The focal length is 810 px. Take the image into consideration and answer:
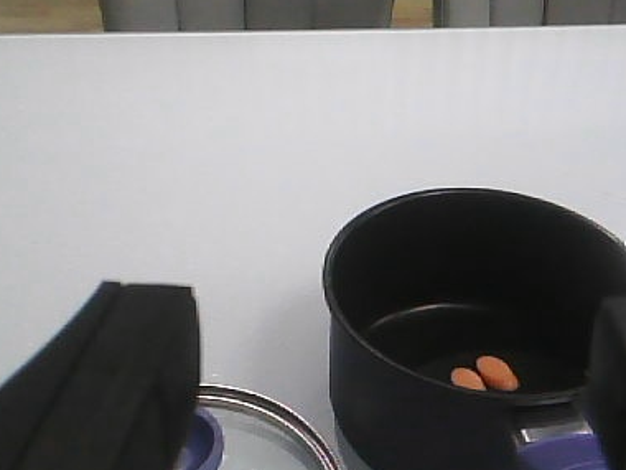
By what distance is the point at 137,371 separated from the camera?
9.1cm

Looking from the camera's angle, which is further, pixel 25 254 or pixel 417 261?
pixel 25 254

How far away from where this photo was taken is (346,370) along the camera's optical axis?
15.79 inches

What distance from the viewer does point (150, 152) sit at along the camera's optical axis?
0.690 meters

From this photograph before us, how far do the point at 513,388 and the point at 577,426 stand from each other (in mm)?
111

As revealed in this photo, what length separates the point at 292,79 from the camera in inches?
32.06

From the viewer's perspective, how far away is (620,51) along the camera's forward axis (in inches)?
34.97

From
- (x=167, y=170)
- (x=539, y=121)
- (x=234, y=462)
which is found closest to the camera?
(x=234, y=462)

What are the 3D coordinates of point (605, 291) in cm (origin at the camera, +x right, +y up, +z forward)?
(15.8, -3.1, 42.9)

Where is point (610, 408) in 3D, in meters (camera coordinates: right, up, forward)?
(0.037, -0.021, 0.100)

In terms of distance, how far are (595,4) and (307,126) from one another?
0.869m

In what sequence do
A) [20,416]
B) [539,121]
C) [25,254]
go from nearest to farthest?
[20,416] < [25,254] < [539,121]

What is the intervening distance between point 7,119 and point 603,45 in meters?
0.640

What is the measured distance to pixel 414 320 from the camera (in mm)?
502

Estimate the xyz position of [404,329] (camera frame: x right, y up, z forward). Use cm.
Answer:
(5.6, -5.7, 49.6)

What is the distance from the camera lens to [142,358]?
0.093m

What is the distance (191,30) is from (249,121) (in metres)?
0.668

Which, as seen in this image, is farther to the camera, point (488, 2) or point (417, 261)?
point (488, 2)

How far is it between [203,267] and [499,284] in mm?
200

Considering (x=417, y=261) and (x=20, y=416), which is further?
(x=417, y=261)

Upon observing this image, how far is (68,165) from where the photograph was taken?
67.2cm

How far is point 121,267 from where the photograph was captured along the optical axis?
22.08 inches

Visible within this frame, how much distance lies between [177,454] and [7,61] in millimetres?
811
